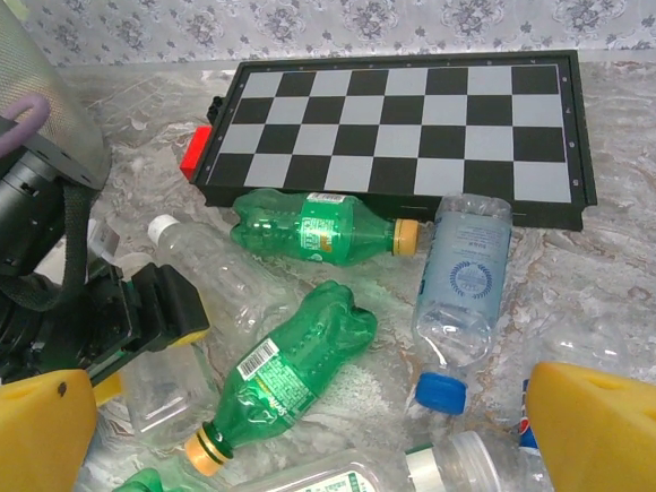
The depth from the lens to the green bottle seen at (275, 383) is 30 centimeters.
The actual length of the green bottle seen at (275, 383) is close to 16 centimeters.
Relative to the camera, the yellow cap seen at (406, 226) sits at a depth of 35 centimeters.
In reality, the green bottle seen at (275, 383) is 6 centimeters wide.
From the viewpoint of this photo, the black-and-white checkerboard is 42 centimeters away.
